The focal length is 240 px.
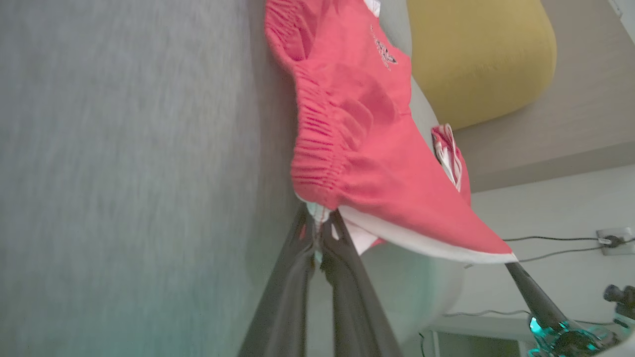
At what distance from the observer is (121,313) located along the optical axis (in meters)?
0.09

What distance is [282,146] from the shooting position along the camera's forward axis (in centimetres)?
16.5

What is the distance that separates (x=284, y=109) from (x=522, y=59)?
80.4 cm

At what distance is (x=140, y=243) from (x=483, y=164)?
101.1cm

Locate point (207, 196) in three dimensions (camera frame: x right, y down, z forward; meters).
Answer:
(-0.055, 0.003, 0.120)

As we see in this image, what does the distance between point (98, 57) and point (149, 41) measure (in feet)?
0.08

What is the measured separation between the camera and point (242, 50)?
0.15m

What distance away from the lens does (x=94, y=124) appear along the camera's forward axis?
0.293ft

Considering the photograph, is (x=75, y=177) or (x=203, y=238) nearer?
(x=75, y=177)

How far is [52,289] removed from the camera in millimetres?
76

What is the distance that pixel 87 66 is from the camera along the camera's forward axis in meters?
0.09

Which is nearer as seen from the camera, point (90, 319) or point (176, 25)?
point (90, 319)

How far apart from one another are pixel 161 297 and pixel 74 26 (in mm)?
115

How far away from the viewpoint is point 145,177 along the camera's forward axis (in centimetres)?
10.1

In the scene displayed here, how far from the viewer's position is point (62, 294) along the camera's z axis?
0.254 feet

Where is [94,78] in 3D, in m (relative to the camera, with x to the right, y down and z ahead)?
(-0.088, -0.044, 0.091)

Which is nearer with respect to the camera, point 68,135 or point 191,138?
point 68,135
